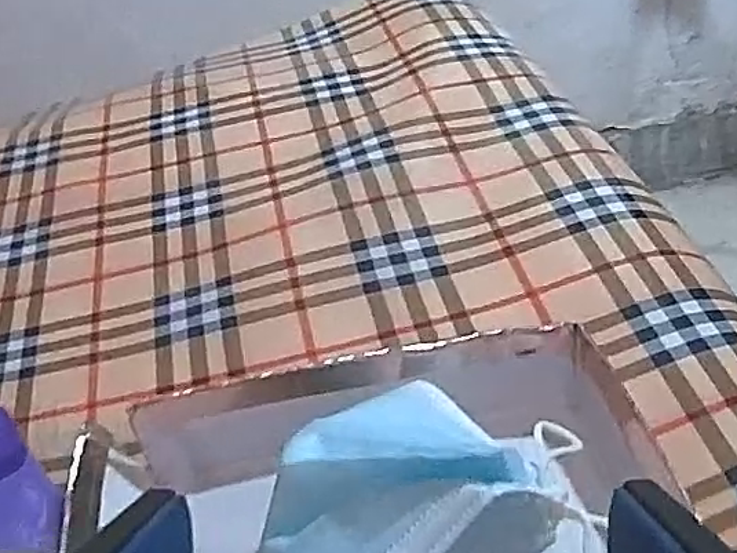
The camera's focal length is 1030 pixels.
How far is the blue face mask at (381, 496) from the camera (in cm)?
32.7
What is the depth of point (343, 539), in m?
0.308
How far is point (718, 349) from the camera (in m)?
0.395
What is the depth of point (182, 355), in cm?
45.1
